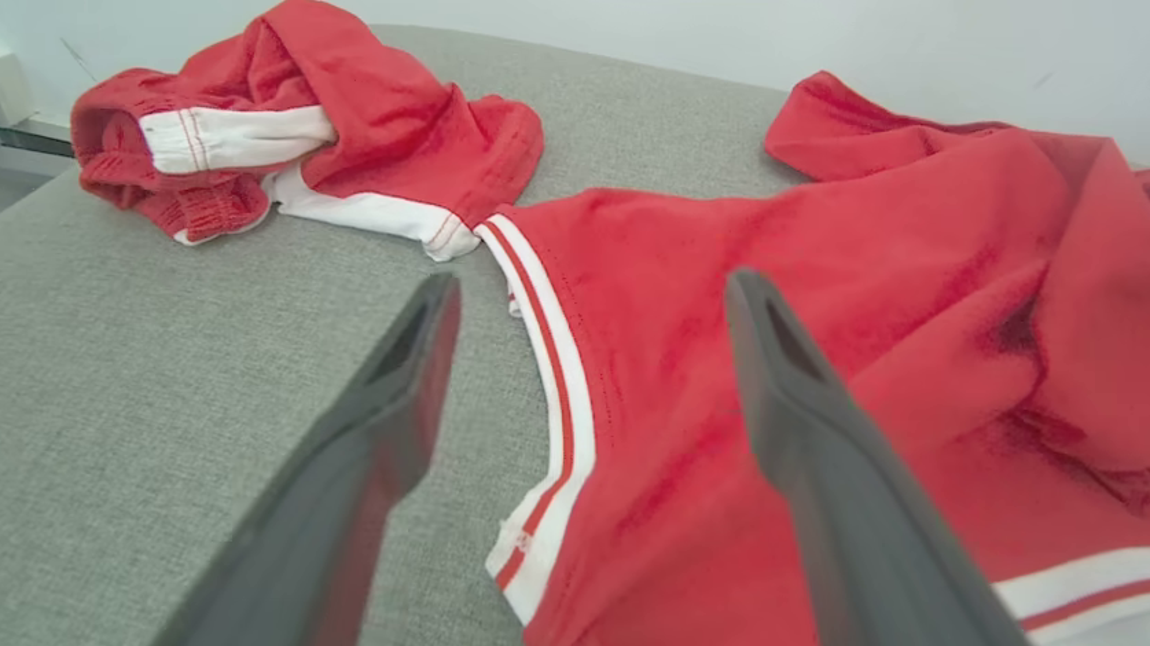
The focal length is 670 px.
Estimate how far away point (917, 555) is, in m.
0.07
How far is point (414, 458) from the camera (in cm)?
8.9
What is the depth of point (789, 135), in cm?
36.4
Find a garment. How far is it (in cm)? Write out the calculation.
Position in the image: (305, 118)
Edge pixels: (73, 108), (541, 139)
Apparent size = sqrt((541 - 73)^2 + (139 - 108)^2) = 469 px
Physical size ≈ 20.9 cm
Depth = focal length * physical size / apparent size = 670 * 20.9 / 469 = 29.9 cm
